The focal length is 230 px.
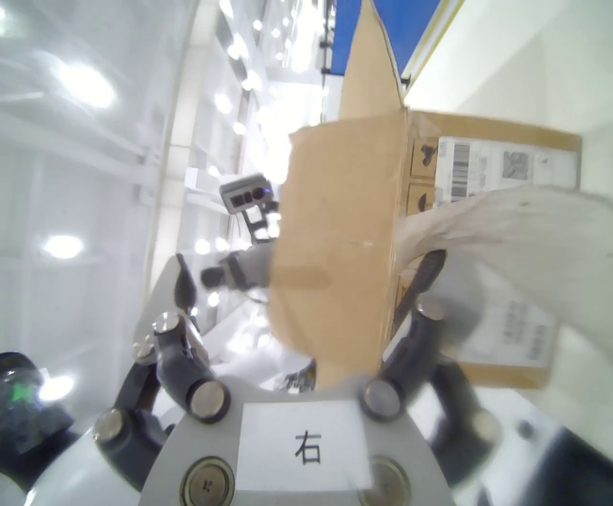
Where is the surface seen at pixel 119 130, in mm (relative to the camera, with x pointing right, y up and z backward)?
(-3137, 2013, -3835)

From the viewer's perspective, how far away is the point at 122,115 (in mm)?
3839

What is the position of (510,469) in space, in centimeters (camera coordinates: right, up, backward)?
(21.7, -22.8, -20.5)

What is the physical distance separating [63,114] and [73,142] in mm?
384

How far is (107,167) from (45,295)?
2191mm

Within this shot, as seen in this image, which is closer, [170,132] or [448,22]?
[448,22]

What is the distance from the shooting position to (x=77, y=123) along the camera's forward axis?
10.362 feet

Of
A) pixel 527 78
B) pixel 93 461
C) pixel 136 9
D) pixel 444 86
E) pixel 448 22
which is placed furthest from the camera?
pixel 136 9

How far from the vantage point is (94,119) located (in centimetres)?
338.9

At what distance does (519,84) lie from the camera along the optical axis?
0.24 metres

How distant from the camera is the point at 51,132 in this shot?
285.5cm

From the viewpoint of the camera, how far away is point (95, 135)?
3.46 metres

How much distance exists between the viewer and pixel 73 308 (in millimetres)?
3553

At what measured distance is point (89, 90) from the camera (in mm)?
3211

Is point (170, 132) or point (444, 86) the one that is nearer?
point (444, 86)

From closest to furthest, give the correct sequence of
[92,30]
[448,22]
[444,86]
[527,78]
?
[527,78] < [444,86] < [448,22] < [92,30]

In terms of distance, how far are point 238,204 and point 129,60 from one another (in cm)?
543.0

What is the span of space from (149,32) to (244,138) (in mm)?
2888

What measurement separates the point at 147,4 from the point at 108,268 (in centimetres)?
481.5

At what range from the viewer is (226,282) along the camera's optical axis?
27.3cm

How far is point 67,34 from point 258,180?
187.69 inches

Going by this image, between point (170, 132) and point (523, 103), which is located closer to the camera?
point (523, 103)

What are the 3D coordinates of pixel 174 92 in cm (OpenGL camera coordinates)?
(-270.2, 329.0, -477.7)
